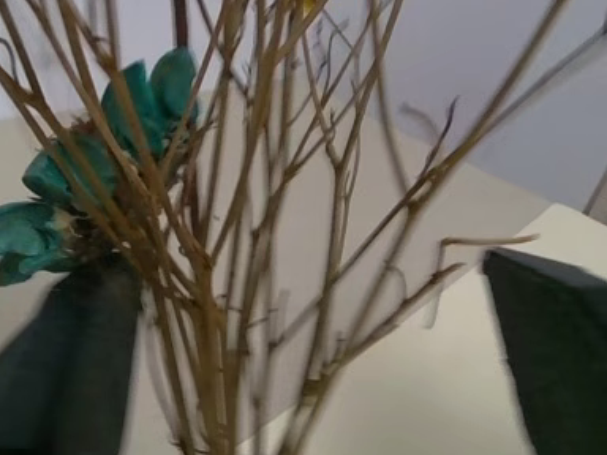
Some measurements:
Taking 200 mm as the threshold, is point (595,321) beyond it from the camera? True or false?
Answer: false
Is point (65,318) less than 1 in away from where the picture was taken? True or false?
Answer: false
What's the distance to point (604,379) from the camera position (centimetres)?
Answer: 7.4 cm
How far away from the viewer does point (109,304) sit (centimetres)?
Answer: 8.4 cm
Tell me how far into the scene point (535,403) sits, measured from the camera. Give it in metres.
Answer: 0.090 m
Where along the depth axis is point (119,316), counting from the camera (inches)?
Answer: 3.4 in
